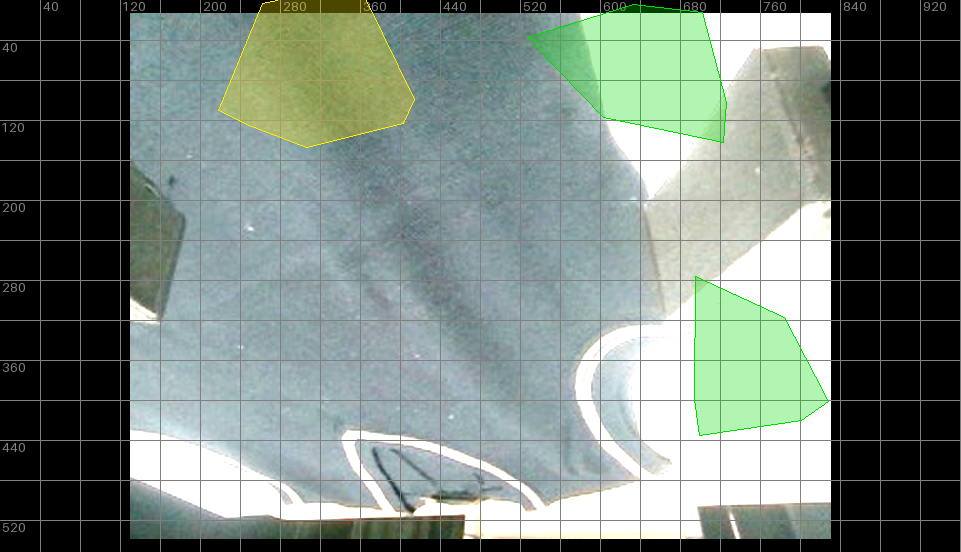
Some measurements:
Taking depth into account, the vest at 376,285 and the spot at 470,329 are 2.0in apart.
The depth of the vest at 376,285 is 8.5in.
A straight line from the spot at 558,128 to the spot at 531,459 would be 10.8in long.
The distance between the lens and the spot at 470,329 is 9.2in.
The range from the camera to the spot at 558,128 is 5.9in.
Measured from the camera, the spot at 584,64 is 5.4in away.
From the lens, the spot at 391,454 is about 14.9in away.
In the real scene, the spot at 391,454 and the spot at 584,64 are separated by 13.1in, point to point.
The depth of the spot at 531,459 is 14.0in.
